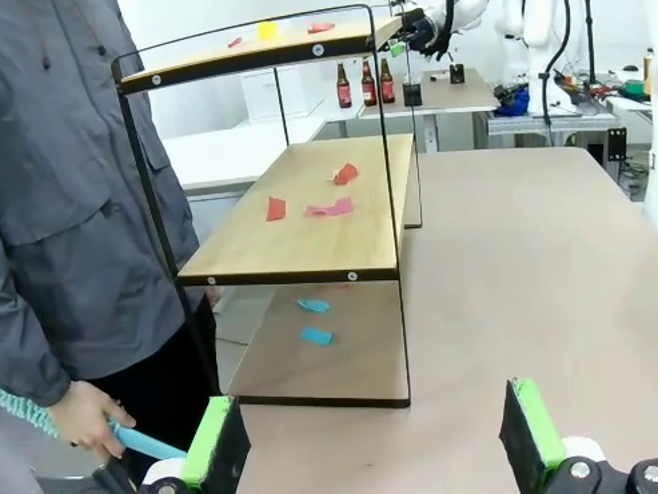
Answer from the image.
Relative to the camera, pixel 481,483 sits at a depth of 0.360 meters.
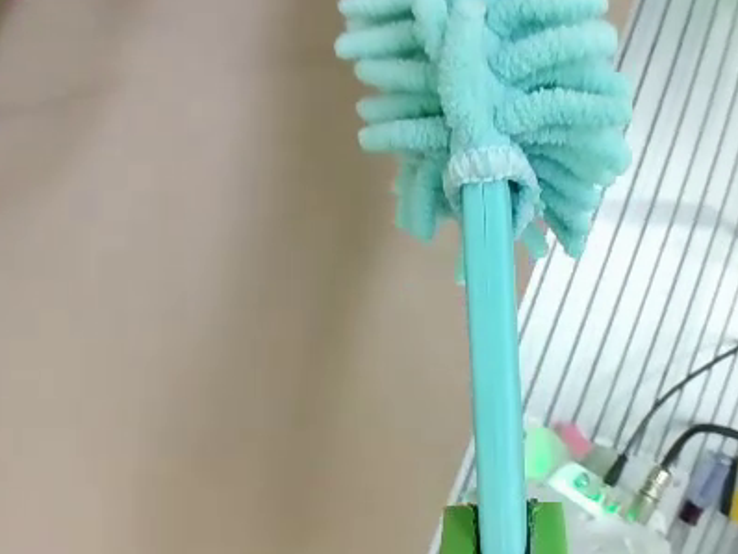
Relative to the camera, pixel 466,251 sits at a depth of 0.126 meters.
